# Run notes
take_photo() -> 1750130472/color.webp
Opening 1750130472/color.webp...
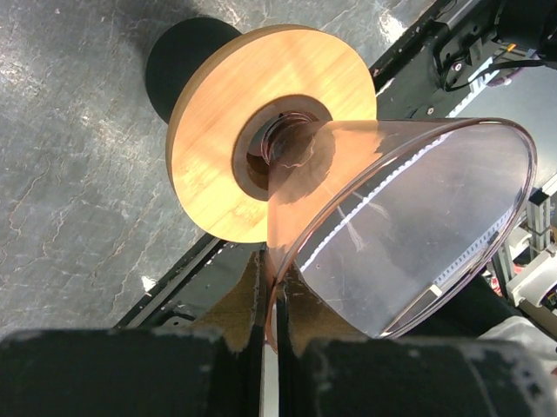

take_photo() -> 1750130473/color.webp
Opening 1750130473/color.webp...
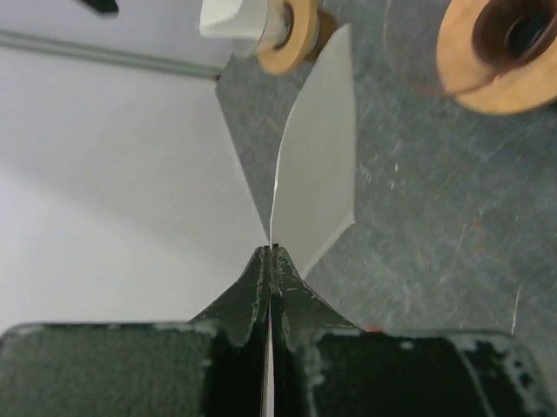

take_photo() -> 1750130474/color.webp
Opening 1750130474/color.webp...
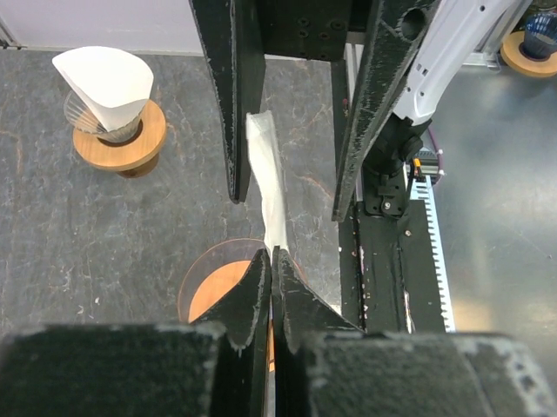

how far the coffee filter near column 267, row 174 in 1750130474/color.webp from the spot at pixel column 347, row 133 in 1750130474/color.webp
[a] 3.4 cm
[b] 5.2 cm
a
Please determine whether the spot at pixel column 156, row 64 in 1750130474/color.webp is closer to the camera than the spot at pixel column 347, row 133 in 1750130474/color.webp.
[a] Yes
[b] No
b
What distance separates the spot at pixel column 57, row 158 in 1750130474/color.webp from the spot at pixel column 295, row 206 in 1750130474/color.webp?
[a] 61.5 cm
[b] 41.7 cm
b
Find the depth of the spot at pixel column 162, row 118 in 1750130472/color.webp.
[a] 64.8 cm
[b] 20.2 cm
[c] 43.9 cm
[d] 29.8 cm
d
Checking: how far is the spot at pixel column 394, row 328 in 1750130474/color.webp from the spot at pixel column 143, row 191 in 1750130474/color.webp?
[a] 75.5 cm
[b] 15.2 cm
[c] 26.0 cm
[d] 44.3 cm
d
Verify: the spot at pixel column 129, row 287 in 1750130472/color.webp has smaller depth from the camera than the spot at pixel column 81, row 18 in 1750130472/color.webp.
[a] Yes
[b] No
b
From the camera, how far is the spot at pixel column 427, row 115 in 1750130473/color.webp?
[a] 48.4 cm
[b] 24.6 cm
a
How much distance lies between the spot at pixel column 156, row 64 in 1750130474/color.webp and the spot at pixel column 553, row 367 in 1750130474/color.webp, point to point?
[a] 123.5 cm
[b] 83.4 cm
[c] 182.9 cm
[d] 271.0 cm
b
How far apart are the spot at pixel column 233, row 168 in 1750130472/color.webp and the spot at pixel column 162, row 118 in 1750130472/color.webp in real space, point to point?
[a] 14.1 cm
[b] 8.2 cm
a
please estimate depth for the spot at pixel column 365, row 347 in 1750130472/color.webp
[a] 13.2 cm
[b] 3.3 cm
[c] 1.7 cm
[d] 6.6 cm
b
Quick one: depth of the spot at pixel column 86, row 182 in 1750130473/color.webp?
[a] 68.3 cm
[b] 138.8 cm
a
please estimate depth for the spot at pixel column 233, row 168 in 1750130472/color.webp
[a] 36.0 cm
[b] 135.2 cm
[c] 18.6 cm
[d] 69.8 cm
c
